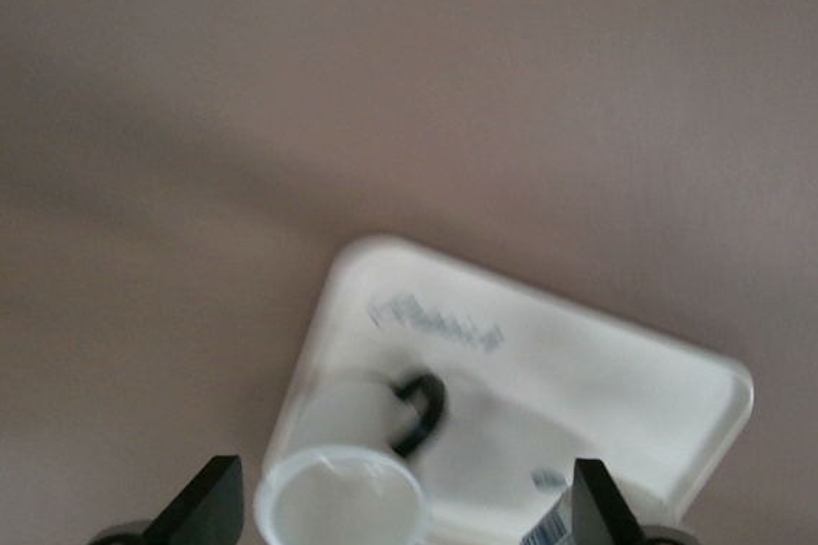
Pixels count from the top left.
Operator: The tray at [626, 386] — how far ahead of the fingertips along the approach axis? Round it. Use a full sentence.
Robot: Moving straight along its axis, the tool tip reaches the level of the tray at [626, 386] after 23 cm.
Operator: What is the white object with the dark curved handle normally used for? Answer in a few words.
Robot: Holding drinks
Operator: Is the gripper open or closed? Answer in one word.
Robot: Open
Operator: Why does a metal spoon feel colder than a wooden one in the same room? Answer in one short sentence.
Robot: Metal conducts heat away from your hand faster than wood does.
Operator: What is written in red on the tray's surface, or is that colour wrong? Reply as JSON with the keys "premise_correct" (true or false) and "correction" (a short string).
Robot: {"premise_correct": false, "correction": "The writing is bluish-grey, not red, and too blurry to read with certainty."}
